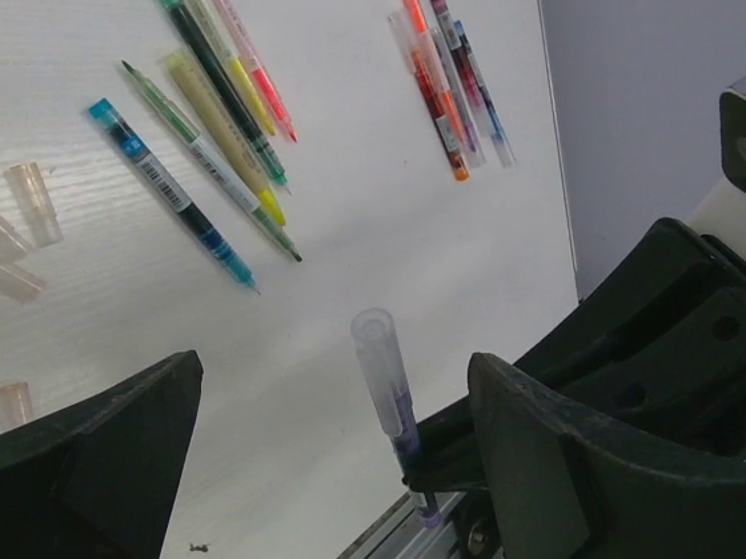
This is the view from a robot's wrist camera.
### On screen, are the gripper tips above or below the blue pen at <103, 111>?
Below

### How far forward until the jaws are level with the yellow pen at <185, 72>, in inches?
6.6

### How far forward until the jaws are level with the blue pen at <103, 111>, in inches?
5.1

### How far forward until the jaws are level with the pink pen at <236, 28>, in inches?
8.1

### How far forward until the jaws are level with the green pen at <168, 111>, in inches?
5.9

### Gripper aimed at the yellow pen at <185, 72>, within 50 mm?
No

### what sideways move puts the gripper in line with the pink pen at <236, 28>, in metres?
0.056 left

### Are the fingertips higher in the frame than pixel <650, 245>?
No

